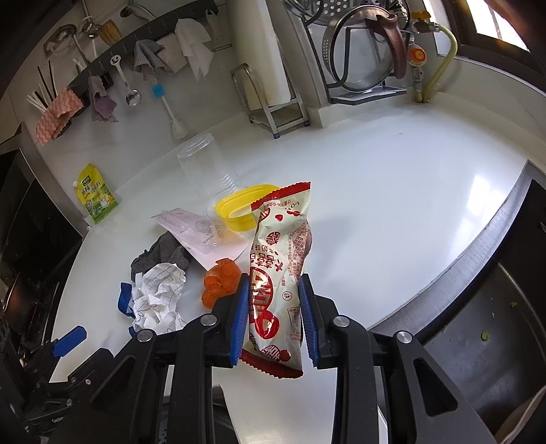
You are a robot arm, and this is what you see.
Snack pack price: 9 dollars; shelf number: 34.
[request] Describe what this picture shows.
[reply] A robot gripper is at a red-and-white packet over a white kitchen counter, with crumpled items, a clear plastic cup and hanging utensils beyond it.
[request] What depth would a depth sensor at the camera report for the spot at x=218, y=232? Reply in plain English.
[reply] Roughly 22.7 cm.
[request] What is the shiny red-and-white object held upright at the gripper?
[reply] It is a snack wrapper or packet with a red-and-white printed design.
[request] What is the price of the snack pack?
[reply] 9 dollars
[request] which is nearer, the spot at x=160, y=140 or the spot at x=273, y=393
Reply in plain English.
[reply] Going with the spot at x=273, y=393.
[request] For the log: distance between the spot at x=273, y=393 and the red-and-white snack wrapper located at x=283, y=246? Reply in plain English.
[reply] About 10.0 cm apart.
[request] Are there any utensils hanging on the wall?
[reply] Yes, there are.
[request] Which is nearer to us in this shot, the red-and-white snack wrapper located at x=283, y=246 or the white counter located at x=392, y=205? Reply in plain English.
[reply] The red-and-white snack wrapper, it seems.
